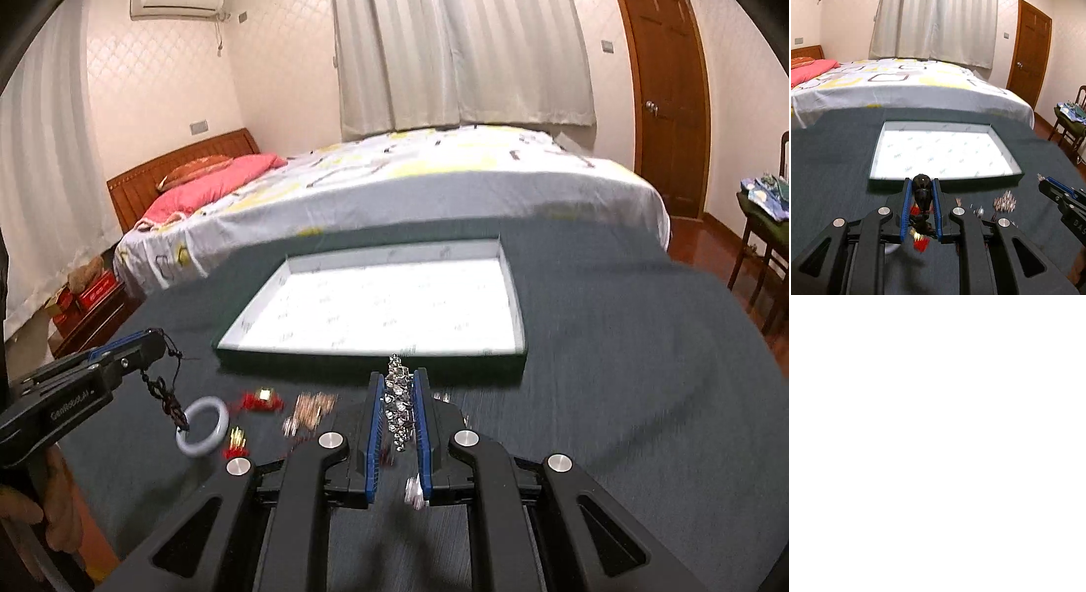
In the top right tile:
please estimate depth for the dark pendant @ (921,192)
Use centimeters.
Around 11.2 cm.
Which one is more in the foreground, the surface at (876,70) or the surface at (853,165)?
The surface at (853,165) is closer.
is the surface at (998,212) closer than 57 cm to the camera
Answer yes or no.
Yes.
depth of the shallow green tray @ (1006,181)
Use centimeters.
It's roughly 29.3 cm from the lens.
In three-dimensional space, how far apart are the shallow green tray @ (1006,181) and the surface at (849,101), in centimeters?
Just about 66.6 cm.
Does the surface at (849,101) appear deeper in the image than the surface at (834,51)? Answer yes or no.
No.
Now find how far the dark pendant @ (921,192) is from the surface at (1036,95). Use centimeters.
Looks like 293.7 cm.
Estimate the distance from the camera to the surface at (889,149). Use centimeters.
Close to 33.8 cm.
